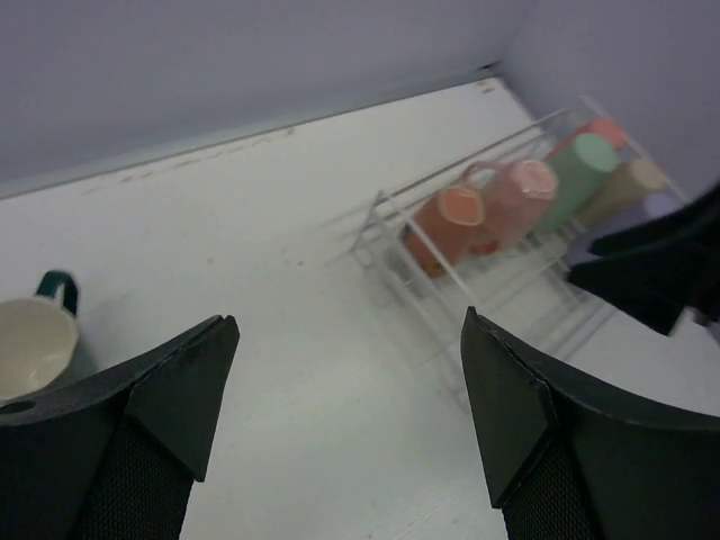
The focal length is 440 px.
How far away does the point at column 291, row 405 sit from the point where this was shot?
=> About 0.474 m
For the point at column 502, row 60 and the point at column 485, row 489, which is farther from the camera?
=> The point at column 502, row 60
Report the depth value at the point at column 83, row 347.
=> About 0.444 m
Depth of the point at column 141, row 164 from the viewer?
=> About 0.555 m
How do the point at column 456, row 371 and the point at column 402, row 519 compare, which is closer to the camera?
=> The point at column 402, row 519
Can you measure the point at column 402, row 519 to the point at column 141, row 164?
=> About 0.521 m
